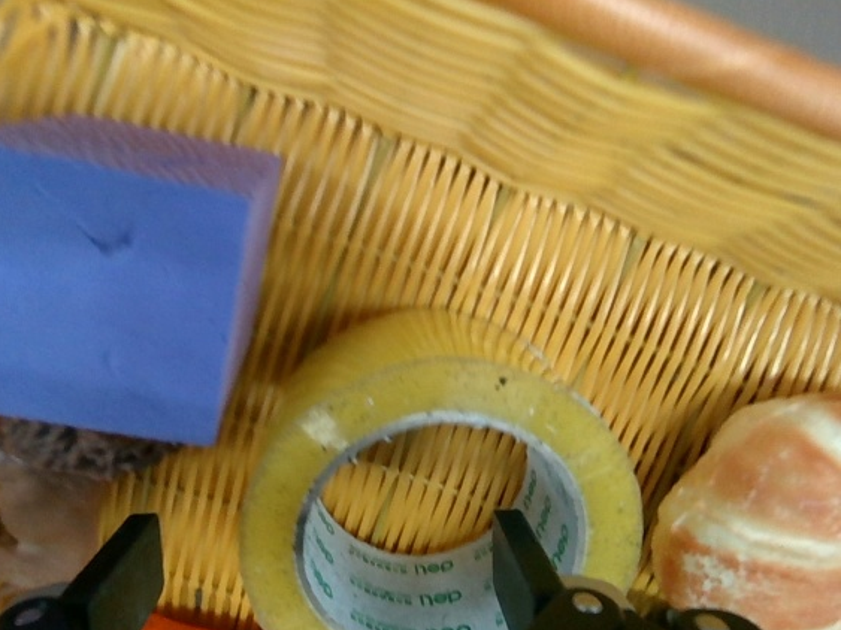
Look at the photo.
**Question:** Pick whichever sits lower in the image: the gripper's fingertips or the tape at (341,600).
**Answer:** The tape at (341,600).

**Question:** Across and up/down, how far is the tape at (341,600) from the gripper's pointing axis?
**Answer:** 0.3 centimeters to the right; 3.0 centimeters down.

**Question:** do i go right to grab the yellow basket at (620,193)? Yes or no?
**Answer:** Yes.

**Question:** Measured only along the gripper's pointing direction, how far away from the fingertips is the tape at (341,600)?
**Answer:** 0.9 centimeters.

